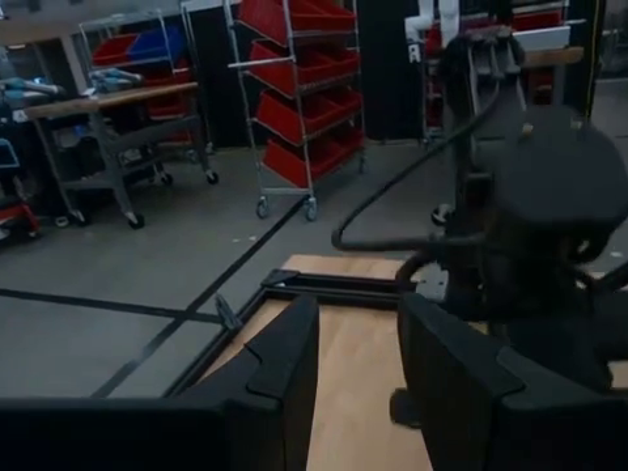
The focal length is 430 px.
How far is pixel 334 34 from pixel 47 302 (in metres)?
2.66

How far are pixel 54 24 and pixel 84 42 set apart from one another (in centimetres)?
63.1

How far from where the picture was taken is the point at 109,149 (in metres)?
3.31

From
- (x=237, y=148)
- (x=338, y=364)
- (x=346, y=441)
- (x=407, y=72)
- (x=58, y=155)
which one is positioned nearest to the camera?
(x=346, y=441)

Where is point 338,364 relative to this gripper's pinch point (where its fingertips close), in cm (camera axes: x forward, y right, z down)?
(52.1, 2.4, 17.3)

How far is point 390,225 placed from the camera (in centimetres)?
283.8

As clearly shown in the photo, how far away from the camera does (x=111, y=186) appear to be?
339.1 cm

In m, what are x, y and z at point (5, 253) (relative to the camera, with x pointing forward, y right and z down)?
(3.332, -2.400, 0.139)

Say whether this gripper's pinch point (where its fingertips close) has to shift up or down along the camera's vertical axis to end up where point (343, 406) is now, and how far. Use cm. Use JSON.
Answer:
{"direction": "down", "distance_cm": 20.5}

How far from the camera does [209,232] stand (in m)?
3.20

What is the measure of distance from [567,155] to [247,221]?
10.331 feet

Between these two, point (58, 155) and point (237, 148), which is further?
point (237, 148)

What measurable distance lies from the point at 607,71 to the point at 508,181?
6.67 metres

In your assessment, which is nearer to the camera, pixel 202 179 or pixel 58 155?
pixel 58 155

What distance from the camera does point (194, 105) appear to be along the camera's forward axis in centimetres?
419.2

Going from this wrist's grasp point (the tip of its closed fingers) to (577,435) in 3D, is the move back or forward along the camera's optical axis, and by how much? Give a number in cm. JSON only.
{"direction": "back", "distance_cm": 6.6}

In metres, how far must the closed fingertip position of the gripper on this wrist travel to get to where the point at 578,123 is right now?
0.18

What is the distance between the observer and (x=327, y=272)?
87.5 cm

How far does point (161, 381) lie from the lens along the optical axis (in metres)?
1.76

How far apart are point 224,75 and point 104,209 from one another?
2121 millimetres

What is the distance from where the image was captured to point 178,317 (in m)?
2.19

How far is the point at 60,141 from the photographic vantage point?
3.59 metres

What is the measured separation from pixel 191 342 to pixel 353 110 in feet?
7.70

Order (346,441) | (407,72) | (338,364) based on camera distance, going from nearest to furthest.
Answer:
(346,441) → (338,364) → (407,72)

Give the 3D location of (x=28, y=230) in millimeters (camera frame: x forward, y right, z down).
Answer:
(3554, -2374, -37)

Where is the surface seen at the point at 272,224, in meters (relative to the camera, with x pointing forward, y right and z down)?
(3.174, -0.304, -0.082)

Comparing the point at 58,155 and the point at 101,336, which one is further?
the point at 58,155
